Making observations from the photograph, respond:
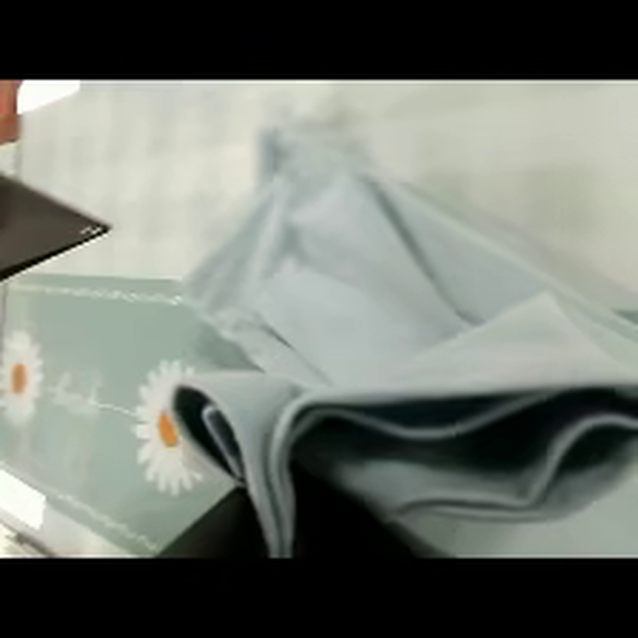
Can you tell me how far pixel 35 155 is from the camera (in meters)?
0.870

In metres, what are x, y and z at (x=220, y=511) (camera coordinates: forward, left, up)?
(0.153, 0.013, -0.037)

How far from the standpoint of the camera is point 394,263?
0.432 metres

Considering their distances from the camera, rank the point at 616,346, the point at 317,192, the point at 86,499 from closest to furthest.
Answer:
the point at 616,346, the point at 317,192, the point at 86,499

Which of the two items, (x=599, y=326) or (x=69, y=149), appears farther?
(x=69, y=149)

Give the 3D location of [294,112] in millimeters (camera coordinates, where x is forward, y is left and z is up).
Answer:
(533, -14, 198)

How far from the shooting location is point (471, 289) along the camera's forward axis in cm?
39.8

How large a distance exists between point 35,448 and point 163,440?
26.6cm

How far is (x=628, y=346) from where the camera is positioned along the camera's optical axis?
0.337 metres

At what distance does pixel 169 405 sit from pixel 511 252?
348mm

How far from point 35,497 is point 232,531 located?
0.717 m

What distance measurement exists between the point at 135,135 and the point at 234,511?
2.055 feet

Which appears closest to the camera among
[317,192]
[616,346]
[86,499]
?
[616,346]

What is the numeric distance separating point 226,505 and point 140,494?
504mm

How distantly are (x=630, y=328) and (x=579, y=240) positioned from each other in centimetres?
5.7

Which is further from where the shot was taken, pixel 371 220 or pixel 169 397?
pixel 169 397

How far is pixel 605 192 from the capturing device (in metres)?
0.356

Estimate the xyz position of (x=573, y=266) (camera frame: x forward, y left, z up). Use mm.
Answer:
(363, -165, 49)

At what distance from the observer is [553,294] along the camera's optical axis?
0.367 m

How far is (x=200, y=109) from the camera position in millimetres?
625

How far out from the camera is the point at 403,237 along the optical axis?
437 mm

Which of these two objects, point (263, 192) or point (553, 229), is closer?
point (553, 229)

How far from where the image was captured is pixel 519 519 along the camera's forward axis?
36.6cm
